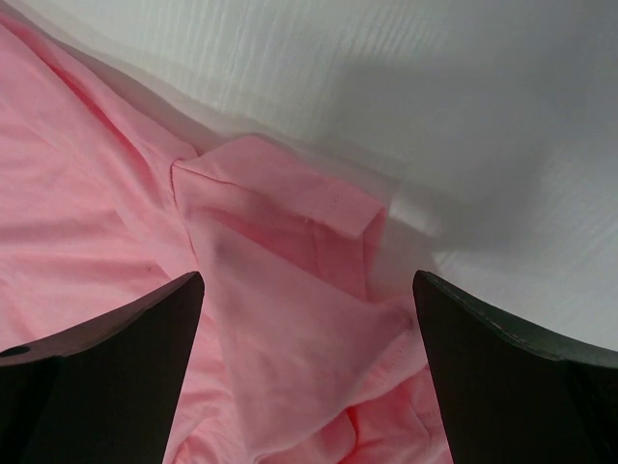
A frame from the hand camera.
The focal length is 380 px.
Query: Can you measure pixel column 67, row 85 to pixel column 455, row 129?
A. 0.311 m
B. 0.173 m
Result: B. 0.173 m
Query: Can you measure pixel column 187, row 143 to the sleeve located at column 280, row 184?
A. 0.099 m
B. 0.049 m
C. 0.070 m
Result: B. 0.049 m
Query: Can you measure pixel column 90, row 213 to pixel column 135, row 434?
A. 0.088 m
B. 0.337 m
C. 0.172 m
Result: C. 0.172 m
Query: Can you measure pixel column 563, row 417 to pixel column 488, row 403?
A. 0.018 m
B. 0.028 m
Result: B. 0.028 m
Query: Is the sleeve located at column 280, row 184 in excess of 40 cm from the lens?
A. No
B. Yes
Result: A. No
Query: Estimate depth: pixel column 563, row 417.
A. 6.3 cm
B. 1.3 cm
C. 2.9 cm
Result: A. 6.3 cm
